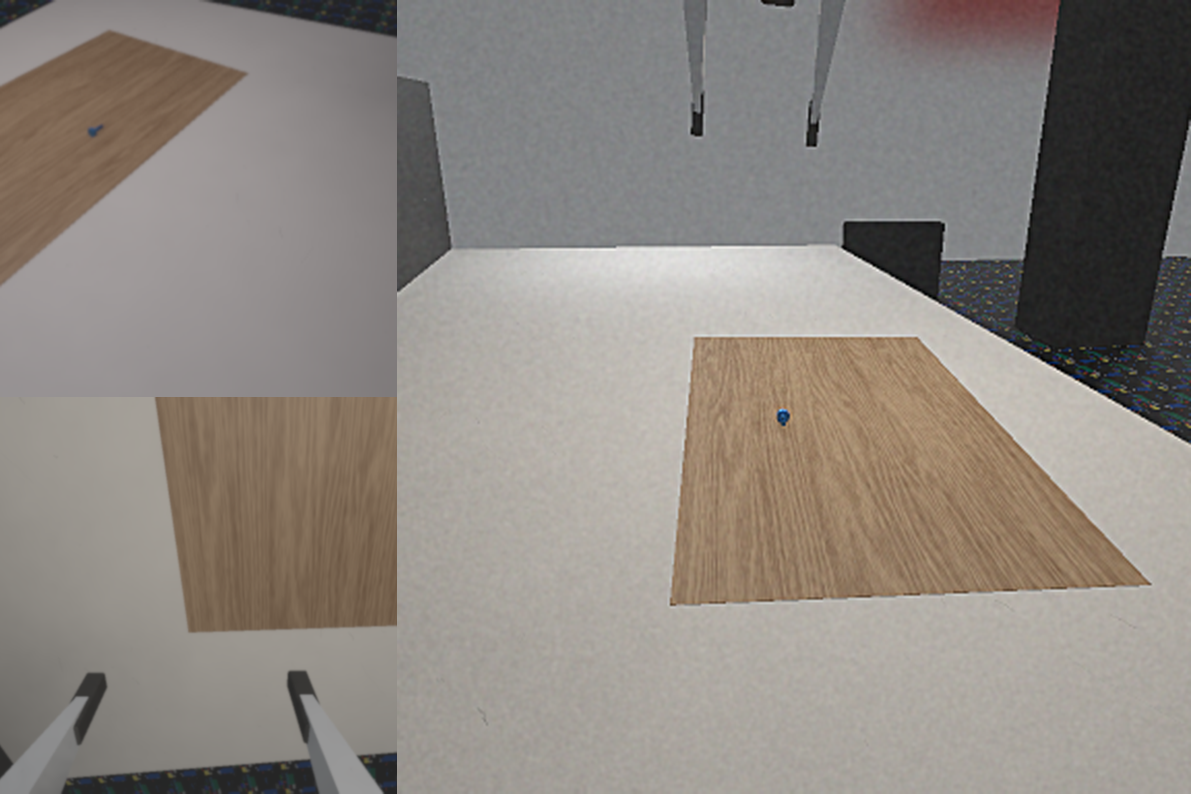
**Question:** From the camera, how far is the point at 11,503?
**Answer:** The point at 11,503 appears at a camera distance of 0.415 meters.

**Question:** How far do you reckon the point at 121,789 is from the point at 166,771?
**Answer:** The direct distance between the point at 121,789 and the point at 166,771 works out to 0.299 meters.

**Question:** How far is the point at 321,752 from where the picture was taken?
**Answer:** Along the camera's viewing axis, the point at 321,752 is 0.099 meters out.

**Question:** depth from camera for the point at 121,789
**Answer:** The depth at the point at 121,789 is 1.782 meters.

